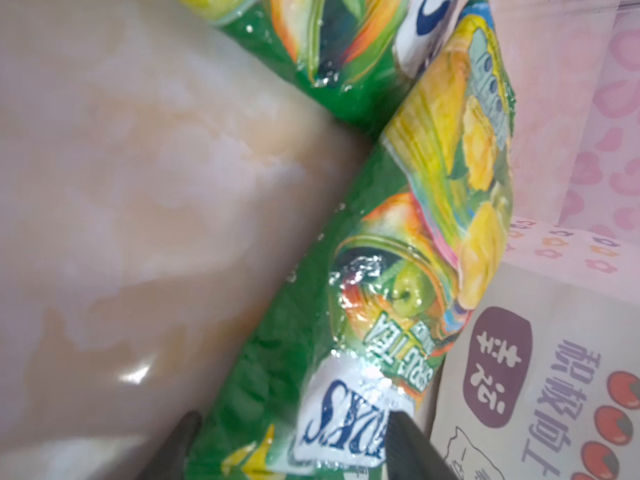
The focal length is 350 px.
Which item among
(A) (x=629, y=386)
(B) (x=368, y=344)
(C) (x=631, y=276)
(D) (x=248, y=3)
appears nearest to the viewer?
(D) (x=248, y=3)

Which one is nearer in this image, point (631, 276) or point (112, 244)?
point (112, 244)

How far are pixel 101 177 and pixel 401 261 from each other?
0.07 m

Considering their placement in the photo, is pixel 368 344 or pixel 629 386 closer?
pixel 368 344

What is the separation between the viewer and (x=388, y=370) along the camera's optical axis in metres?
0.10

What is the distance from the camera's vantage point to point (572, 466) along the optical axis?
19.6 cm

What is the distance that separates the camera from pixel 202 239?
0.270 feet

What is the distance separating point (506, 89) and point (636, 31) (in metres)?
0.68

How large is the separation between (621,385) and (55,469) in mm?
228

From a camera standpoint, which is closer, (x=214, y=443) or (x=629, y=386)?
(x=214, y=443)

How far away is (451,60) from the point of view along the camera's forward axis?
0.10m

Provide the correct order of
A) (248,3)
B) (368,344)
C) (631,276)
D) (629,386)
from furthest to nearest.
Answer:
1. (631,276)
2. (629,386)
3. (368,344)
4. (248,3)

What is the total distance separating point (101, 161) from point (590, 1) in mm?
492

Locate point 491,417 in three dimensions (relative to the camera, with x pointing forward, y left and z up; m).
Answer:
(0.227, -0.105, -0.102)

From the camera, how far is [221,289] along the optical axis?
3.56 inches

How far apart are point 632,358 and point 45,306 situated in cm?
23.3

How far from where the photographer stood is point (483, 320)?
225 mm

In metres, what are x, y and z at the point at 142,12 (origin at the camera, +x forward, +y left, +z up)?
(0.061, 0.033, 0.039)

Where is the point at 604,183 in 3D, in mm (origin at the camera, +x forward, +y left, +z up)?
(619, -471, 90)

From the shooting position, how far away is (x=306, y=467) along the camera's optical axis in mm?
87

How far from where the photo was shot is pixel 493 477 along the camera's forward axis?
0.23 metres

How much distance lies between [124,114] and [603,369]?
229mm

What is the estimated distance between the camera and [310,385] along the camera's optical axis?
8.5 centimetres
